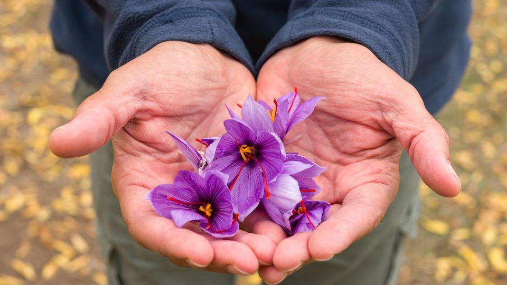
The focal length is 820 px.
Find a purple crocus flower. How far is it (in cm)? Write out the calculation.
Location: (246, 163)
Endpoints: (243, 105), (251, 211)
Span in pixels = √((251 - 243)² + (211 - 105)²) = 106 px
Real span ≈ 6.1 cm
Depth = focal length · real span / span in pixels = 820 · 6.1 / 106 = 47.2 cm
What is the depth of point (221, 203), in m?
0.453
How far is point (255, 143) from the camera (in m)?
0.473
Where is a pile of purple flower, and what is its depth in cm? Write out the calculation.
Location: (247, 174)
Endpoints: (155, 210), (321, 98)
Span in pixels = √((321 - 155)² + (210 - 98)²) = 200 px
Real span ≈ 11.2 cm
Depth = focal length · real span / span in pixels = 820 · 11.2 / 200 = 45.9 cm
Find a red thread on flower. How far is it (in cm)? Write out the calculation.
Location: (265, 178)
Endpoints: (252, 156), (269, 197)
Span in pixels = √((269 - 252)² + (197 - 156)²) = 44 px
Real span ≈ 2.4 cm
Depth = focal length · real span / span in pixels = 820 · 2.4 / 44 = 44.7 cm
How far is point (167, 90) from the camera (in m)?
0.460
